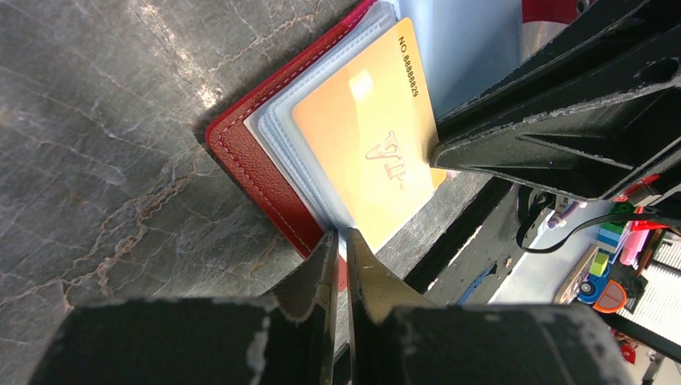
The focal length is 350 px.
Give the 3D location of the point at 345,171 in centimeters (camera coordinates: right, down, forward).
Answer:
(0.0, -0.9, 13.0)

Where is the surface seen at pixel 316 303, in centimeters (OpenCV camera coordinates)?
(-0.6, 2.3, 7.4)

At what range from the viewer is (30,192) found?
80 millimetres

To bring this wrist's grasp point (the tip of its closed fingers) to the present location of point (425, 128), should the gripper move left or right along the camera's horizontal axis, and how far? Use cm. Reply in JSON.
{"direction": "right", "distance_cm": 3.6}

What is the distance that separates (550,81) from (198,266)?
0.152m

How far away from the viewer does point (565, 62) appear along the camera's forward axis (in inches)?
5.29

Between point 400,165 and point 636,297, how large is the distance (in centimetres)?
426.9

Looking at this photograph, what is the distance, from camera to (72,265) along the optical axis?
0.091 meters

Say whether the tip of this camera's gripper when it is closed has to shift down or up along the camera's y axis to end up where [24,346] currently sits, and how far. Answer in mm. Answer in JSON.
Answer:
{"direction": "down", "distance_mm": 22}

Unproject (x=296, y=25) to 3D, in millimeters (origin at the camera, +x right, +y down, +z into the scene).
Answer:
(-15, -53, 108)

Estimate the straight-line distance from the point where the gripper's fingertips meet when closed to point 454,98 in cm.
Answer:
8.8

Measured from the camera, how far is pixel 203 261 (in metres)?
0.116

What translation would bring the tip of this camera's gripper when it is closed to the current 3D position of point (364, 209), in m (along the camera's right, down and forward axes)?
(0.009, -0.012, -0.005)

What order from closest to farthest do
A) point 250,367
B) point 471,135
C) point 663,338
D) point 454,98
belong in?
point 250,367
point 471,135
point 454,98
point 663,338

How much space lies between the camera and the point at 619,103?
0.129 m

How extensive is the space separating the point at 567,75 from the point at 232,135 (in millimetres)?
131

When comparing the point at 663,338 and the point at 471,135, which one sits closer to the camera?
the point at 471,135

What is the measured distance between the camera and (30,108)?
0.075m

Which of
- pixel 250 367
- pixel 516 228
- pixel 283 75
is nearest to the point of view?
pixel 250 367

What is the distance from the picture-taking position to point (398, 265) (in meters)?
0.202

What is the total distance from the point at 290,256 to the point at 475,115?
0.100 meters

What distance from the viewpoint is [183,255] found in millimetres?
111

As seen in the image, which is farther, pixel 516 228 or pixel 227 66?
pixel 516 228

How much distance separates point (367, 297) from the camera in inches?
3.06

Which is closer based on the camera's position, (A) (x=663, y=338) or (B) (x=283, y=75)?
(B) (x=283, y=75)

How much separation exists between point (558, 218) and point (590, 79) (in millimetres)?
314

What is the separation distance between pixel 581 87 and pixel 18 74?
0.162 meters
